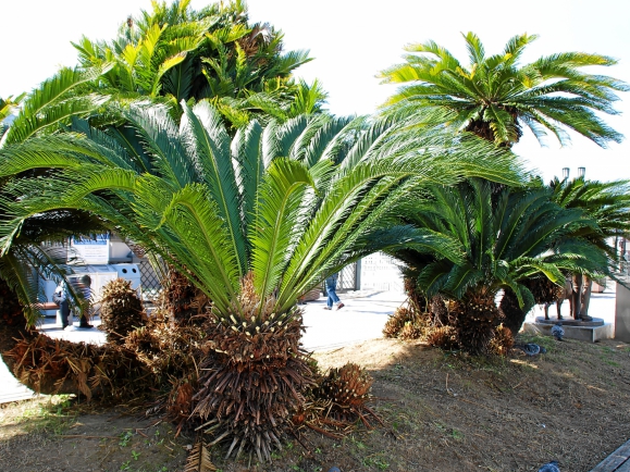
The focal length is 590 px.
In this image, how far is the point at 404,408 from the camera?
6272 mm

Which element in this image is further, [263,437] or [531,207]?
[531,207]

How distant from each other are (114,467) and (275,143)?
320 centimetres

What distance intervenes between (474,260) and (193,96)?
469 centimetres

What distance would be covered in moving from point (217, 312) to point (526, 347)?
619cm

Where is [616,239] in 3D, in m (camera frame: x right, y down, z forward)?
(6.13, 0.08, 12.29)

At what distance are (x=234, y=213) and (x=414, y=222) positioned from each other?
3.34 meters

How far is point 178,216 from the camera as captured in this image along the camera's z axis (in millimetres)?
4427

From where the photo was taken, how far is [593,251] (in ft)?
27.1

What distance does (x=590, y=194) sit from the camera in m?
10.1

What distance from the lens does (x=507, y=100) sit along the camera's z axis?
9.51 metres

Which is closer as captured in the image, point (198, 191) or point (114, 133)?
point (198, 191)

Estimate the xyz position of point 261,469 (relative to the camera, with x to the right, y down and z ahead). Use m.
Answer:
(-0.43, 1.86, 4.63)

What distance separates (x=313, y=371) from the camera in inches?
227

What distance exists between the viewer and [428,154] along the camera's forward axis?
15.4 ft

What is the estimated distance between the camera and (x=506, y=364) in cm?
841

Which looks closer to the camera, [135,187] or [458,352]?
[135,187]

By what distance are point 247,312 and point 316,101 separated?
420cm

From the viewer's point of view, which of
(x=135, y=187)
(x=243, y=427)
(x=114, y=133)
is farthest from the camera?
(x=114, y=133)

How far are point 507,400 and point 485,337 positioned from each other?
47.0 inches

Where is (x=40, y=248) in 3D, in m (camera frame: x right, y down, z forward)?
(-2.72, 0.12, 5.70)

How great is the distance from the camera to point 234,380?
4.71 meters

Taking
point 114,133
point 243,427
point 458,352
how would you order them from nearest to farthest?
point 243,427 → point 114,133 → point 458,352
